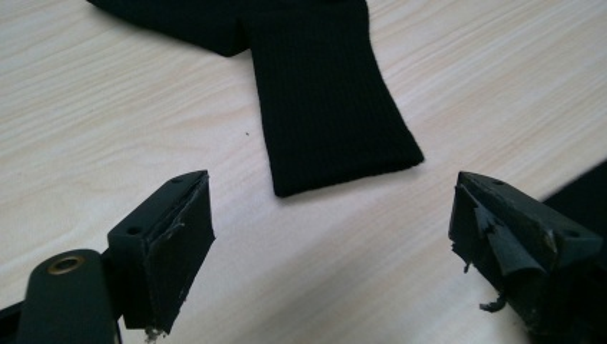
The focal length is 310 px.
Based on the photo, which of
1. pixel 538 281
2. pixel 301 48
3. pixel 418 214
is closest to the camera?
pixel 538 281

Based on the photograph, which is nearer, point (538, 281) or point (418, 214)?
point (538, 281)

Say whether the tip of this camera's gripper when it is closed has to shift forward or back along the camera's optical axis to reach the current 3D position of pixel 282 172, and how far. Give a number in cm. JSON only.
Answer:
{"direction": "forward", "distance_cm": 3.7}

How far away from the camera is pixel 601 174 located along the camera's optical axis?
0.155 metres

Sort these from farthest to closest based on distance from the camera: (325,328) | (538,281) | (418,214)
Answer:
(418,214) → (325,328) → (538,281)

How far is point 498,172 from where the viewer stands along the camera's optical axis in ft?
0.517

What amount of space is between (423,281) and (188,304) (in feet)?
0.335

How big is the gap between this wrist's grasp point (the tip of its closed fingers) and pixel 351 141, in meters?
0.050

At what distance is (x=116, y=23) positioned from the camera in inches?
8.26

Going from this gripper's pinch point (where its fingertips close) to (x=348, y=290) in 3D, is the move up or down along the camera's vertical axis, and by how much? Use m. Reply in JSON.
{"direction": "down", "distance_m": 0.044}

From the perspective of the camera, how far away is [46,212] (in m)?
0.152

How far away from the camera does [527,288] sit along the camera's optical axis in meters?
0.067

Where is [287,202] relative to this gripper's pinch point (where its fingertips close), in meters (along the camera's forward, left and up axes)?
(0.038, 0.018, -0.007)

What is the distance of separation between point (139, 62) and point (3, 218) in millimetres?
110

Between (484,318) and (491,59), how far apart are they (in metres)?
0.151

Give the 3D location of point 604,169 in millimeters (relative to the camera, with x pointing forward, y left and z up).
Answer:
(156, -152, 1)

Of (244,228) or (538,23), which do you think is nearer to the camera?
(244,228)

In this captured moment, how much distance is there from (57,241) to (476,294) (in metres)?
0.191

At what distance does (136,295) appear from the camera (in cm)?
6.6

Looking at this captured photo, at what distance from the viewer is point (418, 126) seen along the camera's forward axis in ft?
0.557

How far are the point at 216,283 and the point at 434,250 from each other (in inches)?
3.89

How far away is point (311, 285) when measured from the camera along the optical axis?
0.135 metres

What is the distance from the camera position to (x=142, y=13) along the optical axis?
204mm

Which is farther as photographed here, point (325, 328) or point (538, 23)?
point (538, 23)

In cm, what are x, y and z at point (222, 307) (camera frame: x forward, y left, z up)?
(13.2, 3.5, -5.8)

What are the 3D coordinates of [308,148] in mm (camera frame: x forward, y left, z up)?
(154, -2, 12)

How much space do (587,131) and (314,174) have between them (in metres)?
0.153
